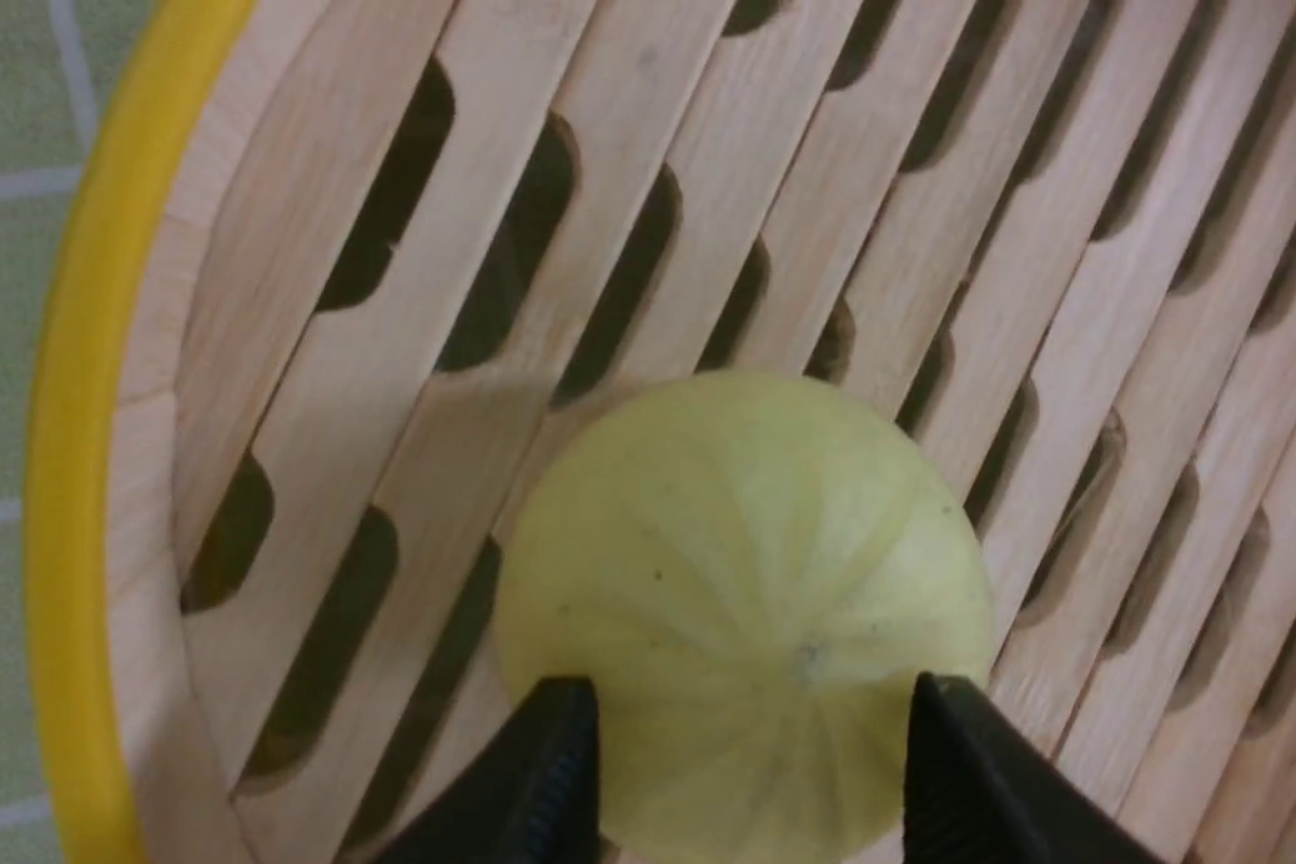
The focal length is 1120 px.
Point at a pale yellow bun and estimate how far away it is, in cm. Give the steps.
Position in the image: (743, 588)
Opposite edges: (610, 411), (888, 832)
Size in the image = sqrt((888 - 610)^2 + (832 - 411)^2) = 505 px
True size ≈ 5.5 cm
Depth = focal length * true size / size in the image = 1120 * 5.5 / 505 = 12.2 cm
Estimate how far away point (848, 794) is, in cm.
11.8
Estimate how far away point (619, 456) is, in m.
0.122
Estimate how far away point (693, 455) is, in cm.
12.0
